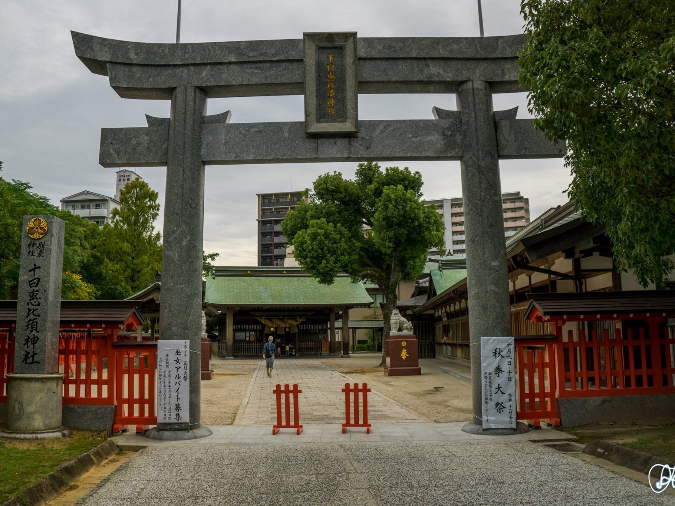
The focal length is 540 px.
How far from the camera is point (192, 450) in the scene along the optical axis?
325 inches

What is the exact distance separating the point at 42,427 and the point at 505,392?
754 centimetres

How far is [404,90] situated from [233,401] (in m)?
9.33

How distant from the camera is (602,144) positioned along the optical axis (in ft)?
22.5

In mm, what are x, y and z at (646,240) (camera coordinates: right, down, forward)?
(4251, -174, 7408)

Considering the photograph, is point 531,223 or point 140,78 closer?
point 140,78

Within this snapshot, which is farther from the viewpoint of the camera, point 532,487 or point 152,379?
point 152,379

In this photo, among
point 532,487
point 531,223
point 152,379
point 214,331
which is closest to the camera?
point 532,487

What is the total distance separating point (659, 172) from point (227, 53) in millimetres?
7269

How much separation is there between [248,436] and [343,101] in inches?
243

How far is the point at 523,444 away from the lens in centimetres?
841

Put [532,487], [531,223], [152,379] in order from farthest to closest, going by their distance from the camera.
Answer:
1. [531,223]
2. [152,379]
3. [532,487]

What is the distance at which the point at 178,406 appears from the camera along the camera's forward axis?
9136 millimetres

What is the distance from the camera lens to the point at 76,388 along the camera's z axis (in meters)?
9.68

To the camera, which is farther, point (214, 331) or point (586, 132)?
point (214, 331)

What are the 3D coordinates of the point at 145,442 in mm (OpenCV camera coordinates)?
(-3144, 3111, 8881)

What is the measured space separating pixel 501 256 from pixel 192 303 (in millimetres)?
5472

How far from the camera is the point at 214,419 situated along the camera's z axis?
11.5 m

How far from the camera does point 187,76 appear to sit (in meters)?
9.87

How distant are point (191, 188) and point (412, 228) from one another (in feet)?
54.2

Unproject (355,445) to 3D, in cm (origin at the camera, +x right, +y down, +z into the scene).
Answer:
(29, 306, 858)

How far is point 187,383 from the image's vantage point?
30.1 ft

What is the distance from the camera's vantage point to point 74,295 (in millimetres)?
24801
